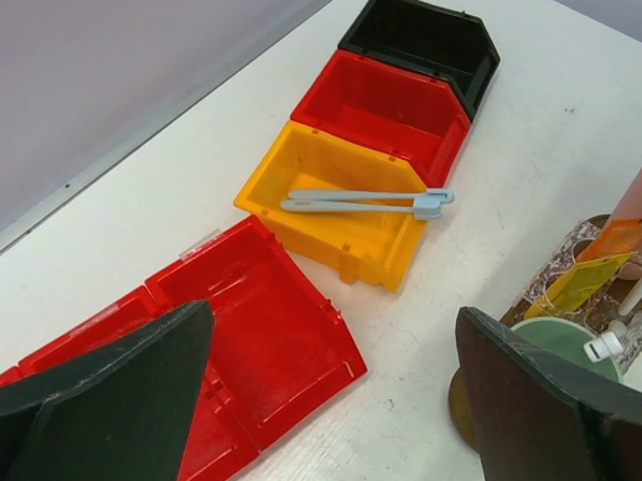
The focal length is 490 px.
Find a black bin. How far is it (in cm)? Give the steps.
Position in the image: (409, 34)
Endpoints: (365, 9), (491, 77)
Apparent size = sqrt((491 - 365)**2 + (77 - 9)**2) = 143 px
Physical size ~ 18.1 cm
Depth = focal length * physical size / apparent size = 490 * 18.1 / 143 = 62.0 cm
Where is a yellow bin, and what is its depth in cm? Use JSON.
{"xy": [327, 238], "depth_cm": 46.2}
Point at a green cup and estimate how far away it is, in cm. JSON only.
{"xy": [555, 335], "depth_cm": 35.2}
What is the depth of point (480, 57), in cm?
63.1
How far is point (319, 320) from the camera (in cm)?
46.5
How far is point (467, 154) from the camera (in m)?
0.602
